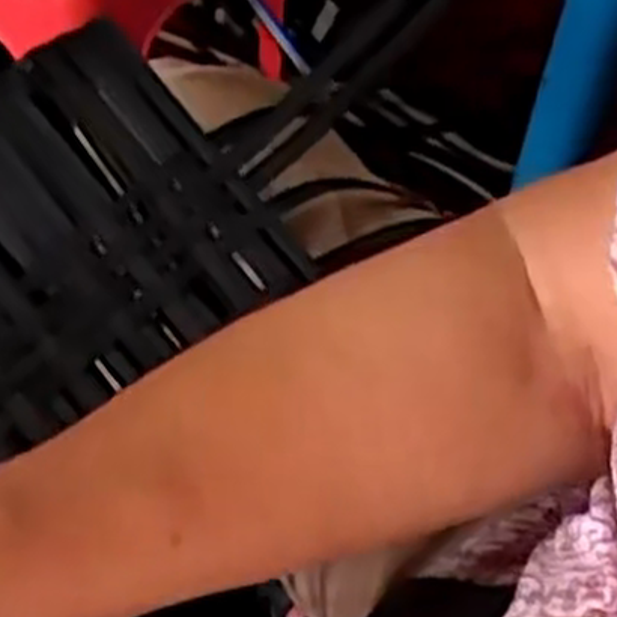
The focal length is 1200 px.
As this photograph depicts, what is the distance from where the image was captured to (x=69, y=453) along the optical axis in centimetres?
30.2

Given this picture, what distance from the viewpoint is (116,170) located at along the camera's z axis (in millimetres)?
448

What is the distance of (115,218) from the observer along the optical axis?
0.440 m

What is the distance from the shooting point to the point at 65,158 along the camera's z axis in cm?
43.9

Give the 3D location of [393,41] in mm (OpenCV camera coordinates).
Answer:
(88, -280, 1255)

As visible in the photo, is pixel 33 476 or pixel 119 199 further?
pixel 119 199

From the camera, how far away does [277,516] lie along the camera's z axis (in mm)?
314

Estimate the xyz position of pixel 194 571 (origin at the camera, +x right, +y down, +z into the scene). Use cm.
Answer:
(-2.9, 6.6, 30.7)

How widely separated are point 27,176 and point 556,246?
0.613 feet

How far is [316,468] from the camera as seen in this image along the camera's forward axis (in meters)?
0.316

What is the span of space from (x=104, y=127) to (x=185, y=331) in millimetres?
85

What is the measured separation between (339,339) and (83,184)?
0.506 ft

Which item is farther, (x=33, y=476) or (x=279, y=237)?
(x=279, y=237)

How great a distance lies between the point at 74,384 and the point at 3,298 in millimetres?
39

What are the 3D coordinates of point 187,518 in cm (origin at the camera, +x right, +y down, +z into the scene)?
(-3.0, 5.1, 29.8)

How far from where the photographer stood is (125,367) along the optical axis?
1.387 ft

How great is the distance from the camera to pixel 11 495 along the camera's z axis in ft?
0.941

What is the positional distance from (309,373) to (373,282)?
0.037m

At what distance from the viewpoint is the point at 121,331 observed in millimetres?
427

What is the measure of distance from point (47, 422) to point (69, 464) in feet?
0.349
